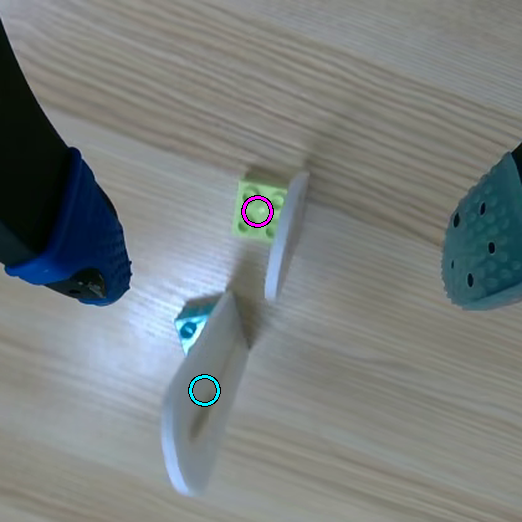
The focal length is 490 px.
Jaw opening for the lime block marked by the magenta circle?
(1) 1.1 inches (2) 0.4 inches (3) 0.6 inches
1
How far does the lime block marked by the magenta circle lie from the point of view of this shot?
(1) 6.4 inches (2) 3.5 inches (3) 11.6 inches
3
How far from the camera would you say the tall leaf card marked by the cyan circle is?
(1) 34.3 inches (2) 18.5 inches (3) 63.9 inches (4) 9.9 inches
4
